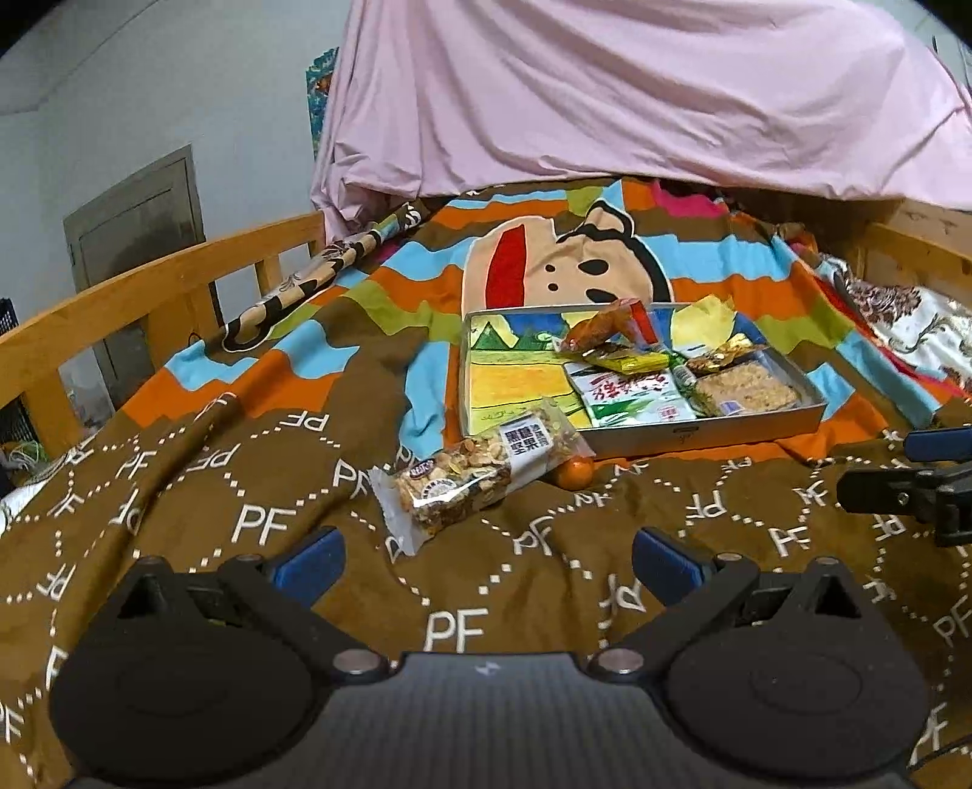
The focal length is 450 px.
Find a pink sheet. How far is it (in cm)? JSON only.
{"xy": [608, 91], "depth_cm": 67.9}
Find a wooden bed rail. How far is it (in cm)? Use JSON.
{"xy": [140, 286], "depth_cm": 37.3}
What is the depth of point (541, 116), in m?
0.749
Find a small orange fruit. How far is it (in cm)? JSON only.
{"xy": [574, 472], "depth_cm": 32.7}
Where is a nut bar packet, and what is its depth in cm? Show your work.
Position in the image: (480, 471)
Opposite edges: (385, 517), (571, 423)
Size in the image = sqrt((571 - 385)^2 + (517 - 423)^2) = 208 px
Physical size: about 14.2 cm
Distance from the camera = focal length * physical size / size in the image = 450 * 14.2 / 208 = 30.7 cm
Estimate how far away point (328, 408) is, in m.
0.332
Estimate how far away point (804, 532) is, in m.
0.243
